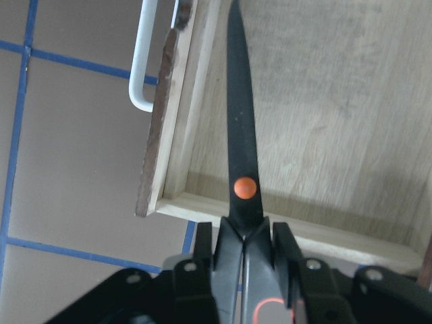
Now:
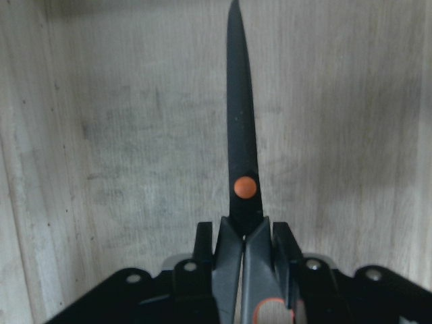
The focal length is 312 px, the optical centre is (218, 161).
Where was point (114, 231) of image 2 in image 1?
hidden
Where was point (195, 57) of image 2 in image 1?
out of view
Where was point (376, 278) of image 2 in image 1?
on the gripper
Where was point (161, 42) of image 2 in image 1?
out of view
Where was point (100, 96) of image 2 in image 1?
out of view
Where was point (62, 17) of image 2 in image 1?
out of view
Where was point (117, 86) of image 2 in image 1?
out of view
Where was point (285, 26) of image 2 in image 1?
out of view
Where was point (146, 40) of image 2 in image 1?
out of view
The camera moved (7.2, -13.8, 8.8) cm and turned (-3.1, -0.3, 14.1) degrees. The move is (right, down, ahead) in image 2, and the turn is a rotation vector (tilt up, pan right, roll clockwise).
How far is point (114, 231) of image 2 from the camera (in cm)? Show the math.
In image 1: hidden, so can't triangulate
Depth by eye ≈ 20.3 cm
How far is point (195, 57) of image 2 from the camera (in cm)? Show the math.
In image 1: out of view, so can't triangulate
Depth by eye ≈ 18.2 cm
